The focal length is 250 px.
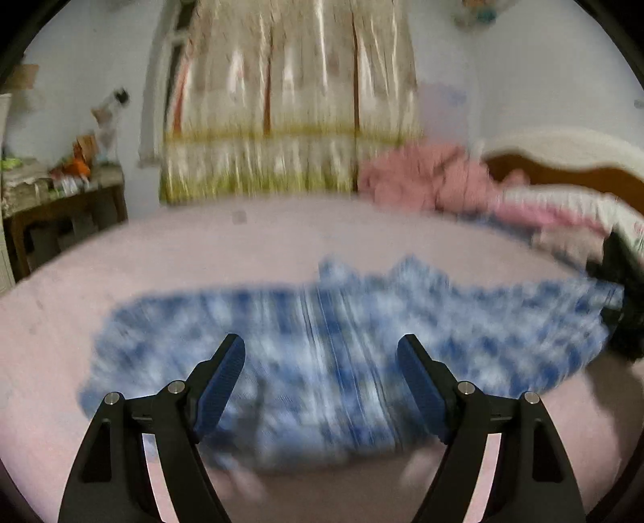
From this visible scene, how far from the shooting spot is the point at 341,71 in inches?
41.33

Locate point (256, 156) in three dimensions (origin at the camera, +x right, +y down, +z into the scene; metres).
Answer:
(-0.371, -0.652, 1.267)

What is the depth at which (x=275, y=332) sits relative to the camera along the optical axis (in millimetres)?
215

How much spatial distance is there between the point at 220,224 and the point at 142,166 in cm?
111.9

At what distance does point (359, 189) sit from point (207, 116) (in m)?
0.965

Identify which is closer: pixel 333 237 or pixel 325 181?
pixel 333 237

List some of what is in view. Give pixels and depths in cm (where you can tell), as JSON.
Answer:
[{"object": "dark garment", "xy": [550, 324]}, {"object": "wooden headboard", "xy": [564, 177]}, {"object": "pink bed sheet", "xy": [242, 249], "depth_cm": 53.5}, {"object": "curtain", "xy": [290, 120], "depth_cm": 119.5}, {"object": "cluttered side table", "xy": [65, 193]}]

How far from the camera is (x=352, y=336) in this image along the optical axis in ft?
0.686

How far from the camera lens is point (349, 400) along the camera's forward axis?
6.10 inches

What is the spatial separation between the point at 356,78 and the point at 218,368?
5.121 feet

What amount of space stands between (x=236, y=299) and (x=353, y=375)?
14.7 centimetres

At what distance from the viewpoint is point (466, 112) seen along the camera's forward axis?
1.249 meters

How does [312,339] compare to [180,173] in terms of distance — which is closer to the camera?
[312,339]

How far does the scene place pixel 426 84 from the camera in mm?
1166

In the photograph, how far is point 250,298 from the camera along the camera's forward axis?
0.254 meters

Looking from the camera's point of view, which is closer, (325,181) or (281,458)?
(281,458)

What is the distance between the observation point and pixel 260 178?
4.336ft

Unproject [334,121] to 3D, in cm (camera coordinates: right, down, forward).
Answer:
(7.1, -80.9, 116.3)
